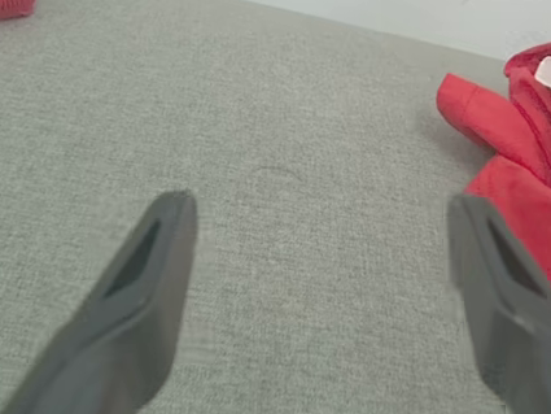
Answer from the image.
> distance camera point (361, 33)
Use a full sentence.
The distance between the camera and point (361, 33) comes out to 45.7 centimetres.
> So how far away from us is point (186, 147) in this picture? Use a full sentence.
The distance from the camera to point (186, 147) is 28.3 centimetres.
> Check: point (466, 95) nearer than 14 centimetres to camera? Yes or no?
no
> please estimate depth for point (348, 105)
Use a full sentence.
The image puts point (348, 105) at a depth of 34.2 centimetres.
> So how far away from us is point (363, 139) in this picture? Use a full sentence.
The depth of point (363, 139) is 31.8 centimetres.
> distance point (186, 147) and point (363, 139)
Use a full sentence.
The distance of point (186, 147) from point (363, 139) is about 9.2 centimetres.
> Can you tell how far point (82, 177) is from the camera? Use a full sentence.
The depth of point (82, 177) is 25.6 centimetres.
